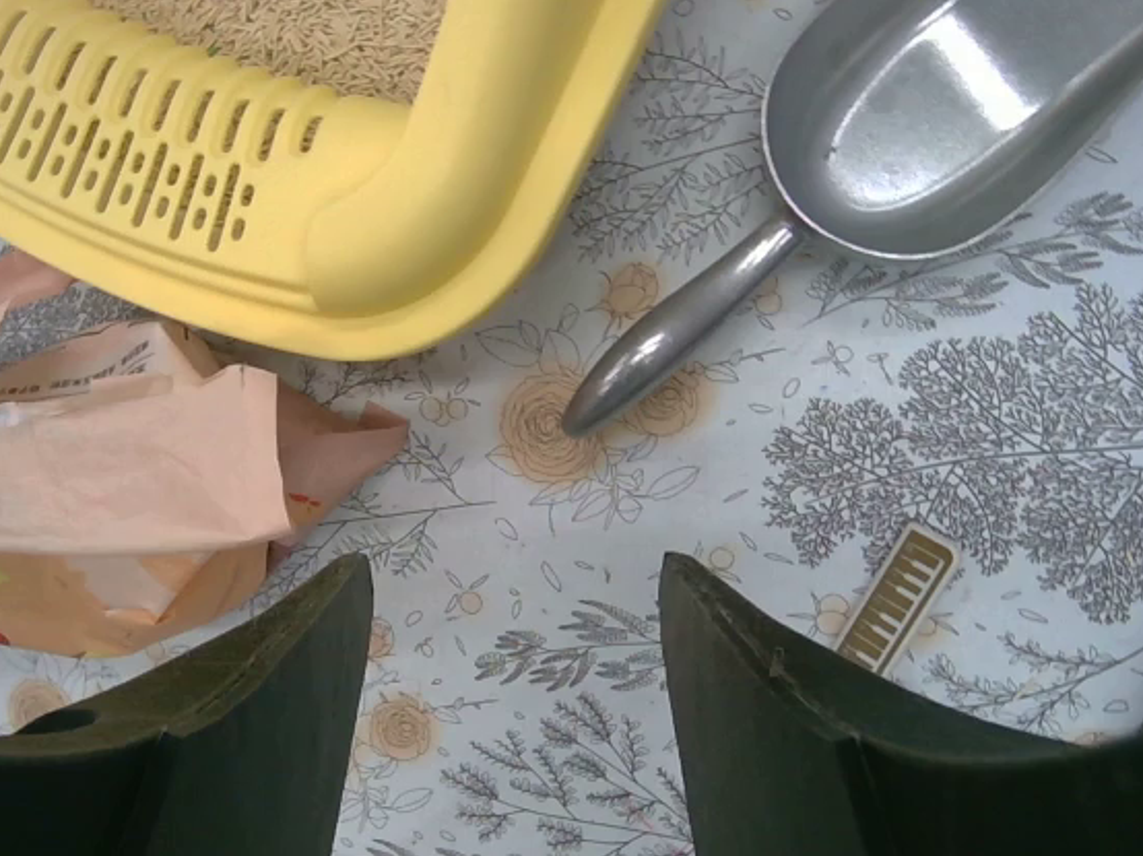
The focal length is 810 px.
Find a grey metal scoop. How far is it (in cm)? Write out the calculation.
Pixel: (937, 97)
Endpoints: (770, 90), (930, 256)
Span in pixels = sqrt((930 - 770)^2 + (256 - 90)^2) = 231 px
True span: about 6.7 cm
Depth = focal length * true span / span in pixels = 810 * 6.7 / 231 = 23.5 cm
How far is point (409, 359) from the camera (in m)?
0.32
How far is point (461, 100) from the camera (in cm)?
19.1
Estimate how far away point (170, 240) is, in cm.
23.0
